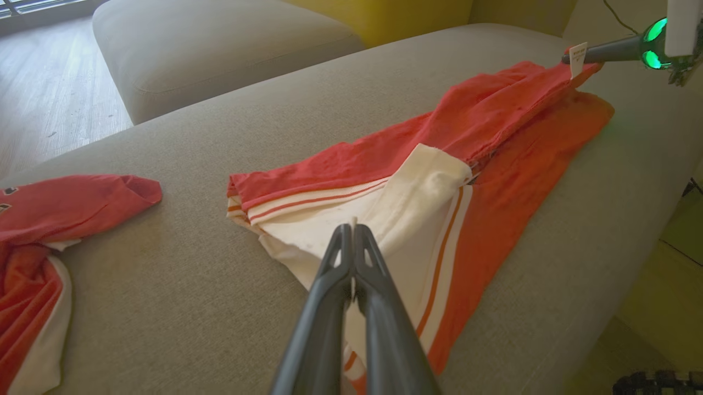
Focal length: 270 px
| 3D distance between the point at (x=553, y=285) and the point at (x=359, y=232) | 20cm. |
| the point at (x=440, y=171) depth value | 18cm. |
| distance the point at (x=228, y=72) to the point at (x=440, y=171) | 53cm. |
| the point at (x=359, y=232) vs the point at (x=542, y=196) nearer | The point at (x=359, y=232). |
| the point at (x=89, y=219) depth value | 21cm. |
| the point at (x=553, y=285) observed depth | 21cm. |
